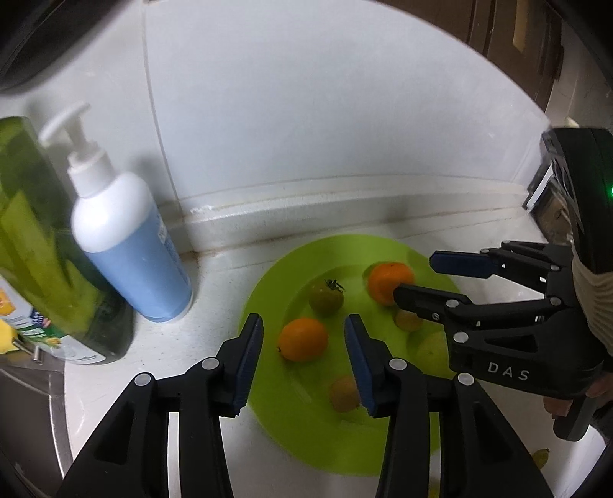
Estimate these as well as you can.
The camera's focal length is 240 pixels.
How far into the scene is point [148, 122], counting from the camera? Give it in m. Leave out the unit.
0.130
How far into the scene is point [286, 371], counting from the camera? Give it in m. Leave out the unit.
0.163
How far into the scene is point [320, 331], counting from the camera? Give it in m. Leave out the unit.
0.165
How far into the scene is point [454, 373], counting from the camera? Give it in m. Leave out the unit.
0.133
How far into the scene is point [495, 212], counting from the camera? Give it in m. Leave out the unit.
0.352
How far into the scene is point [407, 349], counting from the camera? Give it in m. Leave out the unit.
0.184
